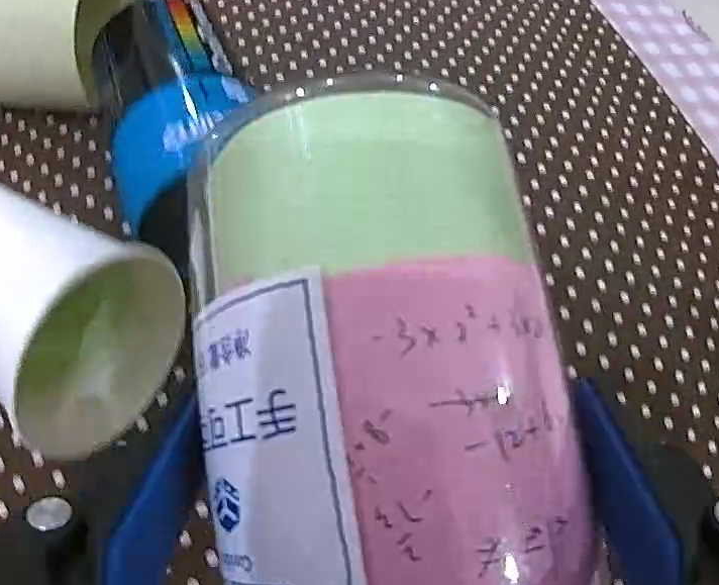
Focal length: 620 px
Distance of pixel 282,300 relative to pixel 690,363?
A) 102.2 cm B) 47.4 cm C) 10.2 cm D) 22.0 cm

D

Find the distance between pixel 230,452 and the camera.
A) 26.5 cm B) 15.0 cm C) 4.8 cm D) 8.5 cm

D

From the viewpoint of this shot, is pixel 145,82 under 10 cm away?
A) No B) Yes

A

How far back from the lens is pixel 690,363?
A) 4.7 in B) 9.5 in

B

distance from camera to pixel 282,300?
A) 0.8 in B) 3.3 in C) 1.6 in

B

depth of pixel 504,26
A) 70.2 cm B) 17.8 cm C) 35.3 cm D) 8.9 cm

C

